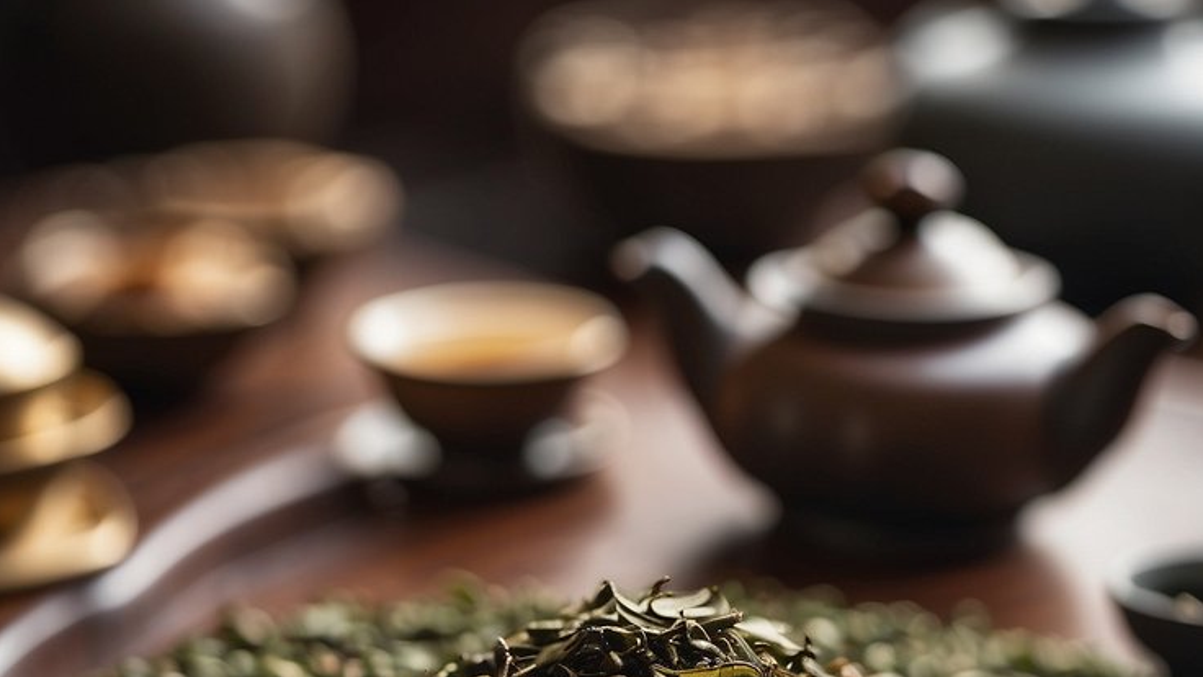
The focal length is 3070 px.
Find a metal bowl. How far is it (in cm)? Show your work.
Location: (711, 108)
Endpoints: (520, 100), (898, 116)
Size in the image = sqrt((898 - 520)^2 + (116 - 100)^2) = 378 px
Physical size ≈ 13.5 cm
Distance from the camera = focal length * physical size / size in the image = 3070 * 13.5 / 378 = 109.6 cm
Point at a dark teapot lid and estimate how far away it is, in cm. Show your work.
Location: (907, 257)
Endpoints: (749, 273), (1050, 265)
Size in the image = sqrt((1050 - 749)^2 + (273 - 265)^2) = 301 px
Physical size ≈ 7.5 cm
Distance from the camera = focal length * physical size / size in the image = 3070 * 7.5 / 301 = 76.5 cm
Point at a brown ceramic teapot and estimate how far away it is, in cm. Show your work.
Location: (901, 363)
Endpoints: (615, 264), (1131, 398)
Size in the image = sqrt((1131 - 615)^2 + (398 - 264)^2) = 533 px
Physical size ≈ 13.2 cm
Distance from the camera = focal length * physical size / size in the image = 3070 * 13.2 / 533 = 76.0 cm
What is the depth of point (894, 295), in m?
0.763
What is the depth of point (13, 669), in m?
0.684
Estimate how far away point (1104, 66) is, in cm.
95.5
